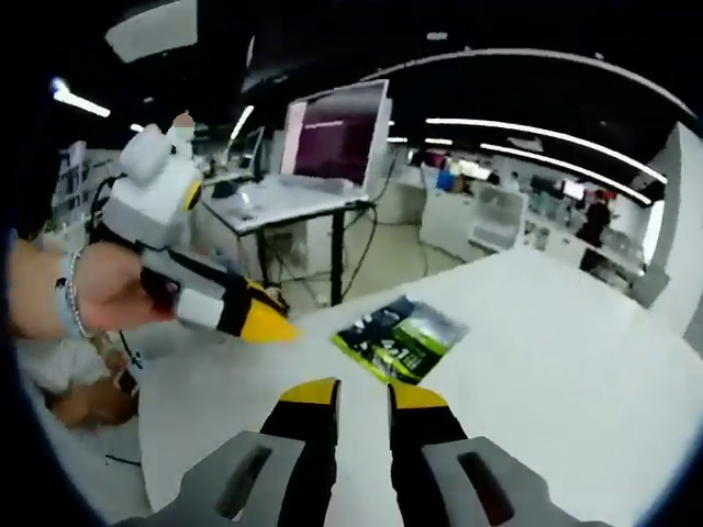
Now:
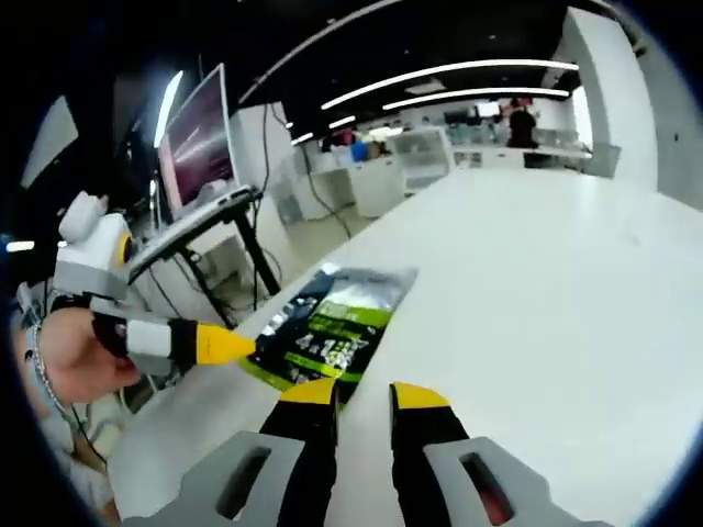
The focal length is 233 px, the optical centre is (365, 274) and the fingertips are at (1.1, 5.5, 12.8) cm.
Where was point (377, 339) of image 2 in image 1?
[434, 361]
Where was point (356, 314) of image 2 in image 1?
[424, 339]
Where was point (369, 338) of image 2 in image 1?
[428, 361]
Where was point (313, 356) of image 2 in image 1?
[392, 355]
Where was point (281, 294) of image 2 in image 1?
[366, 299]
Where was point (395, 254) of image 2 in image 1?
[458, 304]
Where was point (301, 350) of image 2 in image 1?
[384, 349]
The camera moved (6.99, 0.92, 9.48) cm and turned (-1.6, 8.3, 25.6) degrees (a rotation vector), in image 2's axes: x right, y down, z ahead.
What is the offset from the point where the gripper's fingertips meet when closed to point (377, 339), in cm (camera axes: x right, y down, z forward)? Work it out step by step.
Match in image 1: (434, 361)
Lens distortion: too large to triangulate
Depth by eye ≈ 16.6 cm
Right of the camera ≈ 0.8 cm
Down from the camera ≈ 4.8 cm
Offset = (right, down, depth) - fingertips = (0.8, 4.8, 16.6) - (1.1, 5.5, 12.8) = (-0.3, -0.7, 3.8) cm
Between the fingers? no
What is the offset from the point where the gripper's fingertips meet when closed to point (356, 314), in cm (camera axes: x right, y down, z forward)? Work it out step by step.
Match in image 1: (424, 339)
Lens distortion: too large to triangulate
Depth by eye ≈ 19.6 cm
Right of the camera = (x - centre x) * depth / focal length = (356 - 365) * 19.6 / 233 = -0.8 cm
Down from the camera = (y - centre y) * depth / focal length = (314 - 274) * 19.6 / 233 = 3.4 cm
Offset = (right, down, depth) - fingertips = (-0.8, 3.4, 19.6) - (1.1, 5.5, 12.8) = (-1.9, -2.1, 6.8) cm
Between the fingers? no
